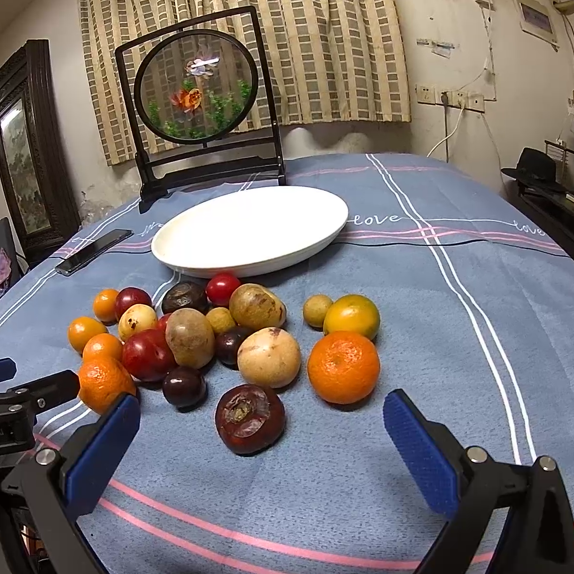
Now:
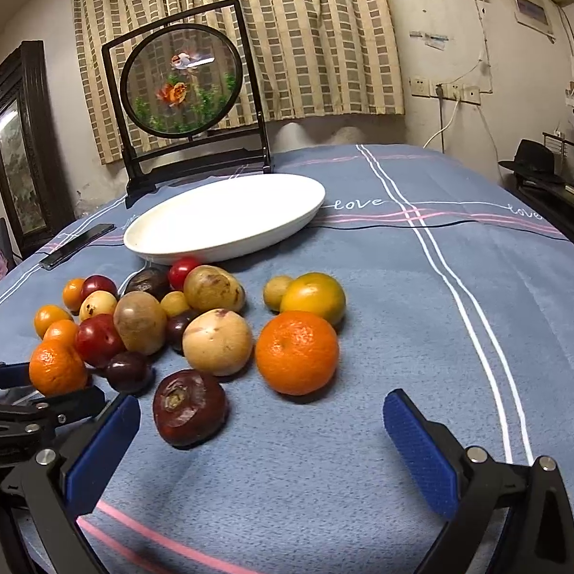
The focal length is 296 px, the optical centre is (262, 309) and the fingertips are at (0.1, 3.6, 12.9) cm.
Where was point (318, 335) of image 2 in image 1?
[366, 354]
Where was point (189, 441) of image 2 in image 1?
[256, 448]
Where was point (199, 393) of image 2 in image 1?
[264, 406]
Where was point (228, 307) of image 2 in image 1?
[275, 325]
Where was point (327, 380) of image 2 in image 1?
[370, 390]
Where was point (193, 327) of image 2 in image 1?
[248, 345]
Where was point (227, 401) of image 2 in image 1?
[284, 411]
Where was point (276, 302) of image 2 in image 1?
[317, 320]
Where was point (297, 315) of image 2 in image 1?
[346, 336]
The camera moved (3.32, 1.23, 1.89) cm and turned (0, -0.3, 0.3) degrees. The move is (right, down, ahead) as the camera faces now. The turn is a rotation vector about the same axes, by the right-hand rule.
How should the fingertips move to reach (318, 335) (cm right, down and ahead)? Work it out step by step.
Match in image 1: (366, 354)
Lens distortion: too large to triangulate
Depth ≈ 13.9 cm
Right of the camera = (x − centre x) × depth / focal length = (318 − 262) × 13.9 / 296 = 2.6 cm
Down from the camera = (y − centre y) × depth / focal length = (335 − 309) × 13.9 / 296 = 1.2 cm
Offset = (right, down, depth) − fingertips = (2.6, 1.2, 13.9) − (0.1, 3.6, 12.9) = (2.5, -2.4, 1.0) cm
Between the fingers? no
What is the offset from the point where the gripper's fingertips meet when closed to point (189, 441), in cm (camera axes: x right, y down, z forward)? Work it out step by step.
Match in image 1: (256, 448)
Lens distortion: too large to triangulate
Depth ≈ 13.0 cm
Right of the camera ≈ -3.5 cm
Down from the camera ≈ 6.4 cm
Offset = (right, down, depth) − fingertips = (-3.5, 6.4, 13.0) − (0.1, 3.6, 12.9) = (-3.6, 2.8, 0.1) cm
Between the fingers? no
